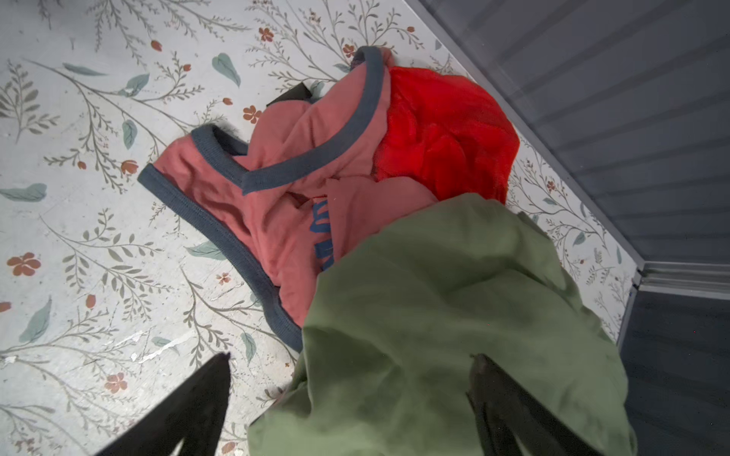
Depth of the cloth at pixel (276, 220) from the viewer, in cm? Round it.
21 cm.
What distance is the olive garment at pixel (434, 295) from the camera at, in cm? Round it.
16 cm.
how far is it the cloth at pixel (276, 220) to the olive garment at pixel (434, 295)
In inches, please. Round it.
5 in.
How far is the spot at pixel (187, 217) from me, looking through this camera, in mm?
207 mm.
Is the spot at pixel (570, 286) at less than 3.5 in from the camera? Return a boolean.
False
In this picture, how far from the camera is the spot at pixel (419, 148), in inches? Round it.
10 in.
